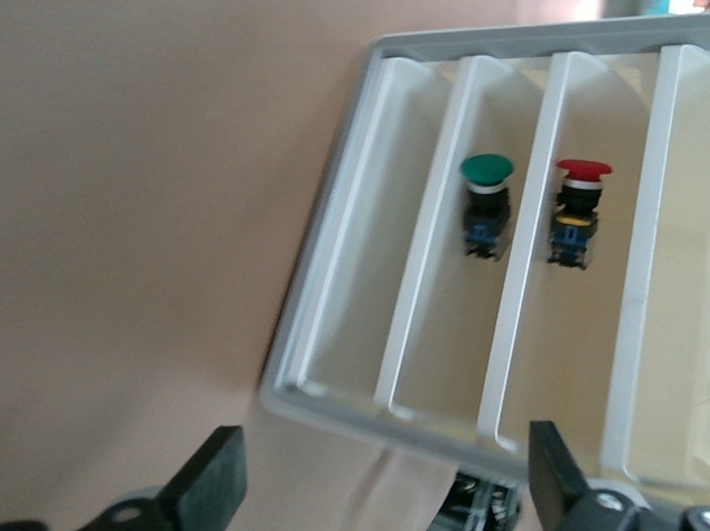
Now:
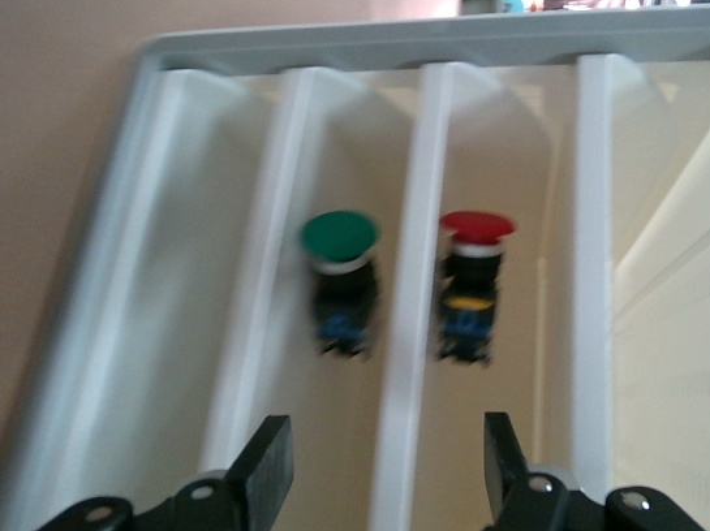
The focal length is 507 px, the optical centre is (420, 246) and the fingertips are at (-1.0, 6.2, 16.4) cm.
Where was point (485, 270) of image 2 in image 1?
[588, 199]
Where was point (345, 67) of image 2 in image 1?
[501, 55]
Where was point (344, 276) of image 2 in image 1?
[488, 196]
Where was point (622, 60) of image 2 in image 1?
[695, 49]
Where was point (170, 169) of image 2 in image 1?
[383, 125]
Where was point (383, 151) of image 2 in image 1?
[522, 113]
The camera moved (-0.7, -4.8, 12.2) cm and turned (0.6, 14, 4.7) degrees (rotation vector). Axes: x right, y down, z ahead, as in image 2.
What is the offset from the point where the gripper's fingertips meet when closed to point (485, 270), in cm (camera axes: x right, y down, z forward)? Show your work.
In image 1: (588, 199)
Lens distortion: small
Corrected for the turn = (588, 199) rotated by (-0.6, -14, -4.7) degrees = (455, 198)
Disparity in y = 198 - 270 = -72 px
Pixels from centre = 198 - 246 = -48 px
Depth = (focal length * move down - pixels from centre * move ahead) / disparity = (507 * (-4.8) - (-48) * 12.2) / (-72) = (-2433.6 - (-585.6)) / (-72) = -1848 / (-72) = 25.7 cm
Right of the camera = (x - centre x) * depth / focal length = (485 - 420) * 25.7 / 507 = 3.3 cm
Down from the camera = (y - centre y) * depth / focal length = (270 - 246) * 25.7 / 507 = 1.2 cm
Offset = (right, down, depth) - fingertips = (3.3, 1.2, 25.7) - (-1.0, 6.2, 16.4) = (4.3, -5.0, 9.3) cm
Between the fingers? no
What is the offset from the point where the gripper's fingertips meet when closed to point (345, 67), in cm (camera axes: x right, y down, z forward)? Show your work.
In image 1: (501, 55)
Lens distortion: small
Corrected for the turn = (501, 55) rotated by (-0.6, -14, -4.7) degrees = (361, 61)
Disparity in x = 361 - 345 = 16 px
Pixels from centre = 361 - 420 = -59 px
Depth = (focal length * move right - pixels from centre * move ahead) / disparity = (507 * (-0.7) - (-59) * 12.2) / 16 = (-354.9 - (-719.8)) / 16 = 364.9 / 16 = 22.8 cm
Right of the camera = (x - centre x) * depth / focal length = (345 - 420) * 22.8 / 507 = -3.4 cm
Down from the camera = (y - centre y) * depth / focal length = (67 - 246) * 22.8 / 507 = -8.0 cm
Offset = (right, down, depth) - fingertips = (-3.4, -8.0, 22.8) - (-1.0, 6.2, 16.4) = (-2.4, -14.2, 6.4) cm
Between the fingers? no
